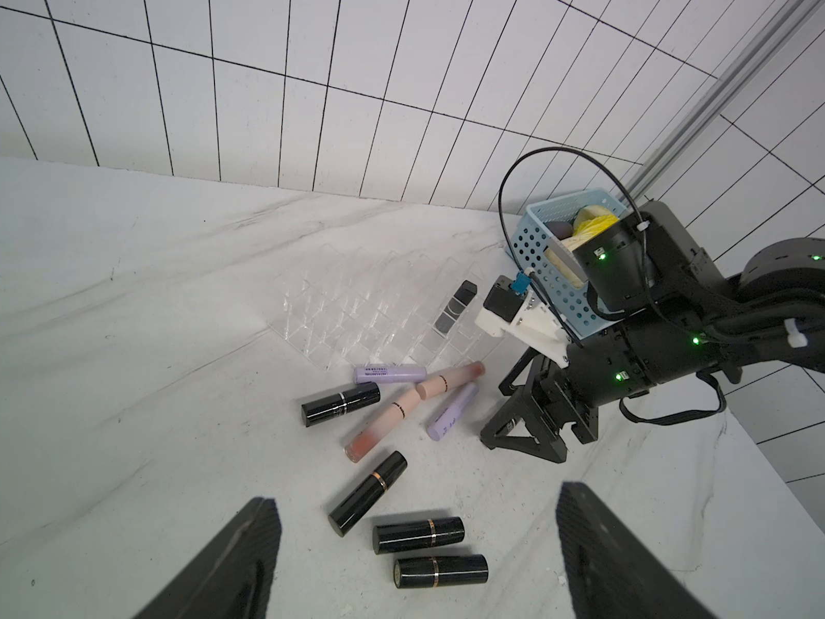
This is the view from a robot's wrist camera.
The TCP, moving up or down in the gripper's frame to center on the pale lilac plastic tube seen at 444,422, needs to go 6.8 inches down.
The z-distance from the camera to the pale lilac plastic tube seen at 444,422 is 14.3 inches.
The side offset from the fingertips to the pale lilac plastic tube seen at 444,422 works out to 1.9 inches right.
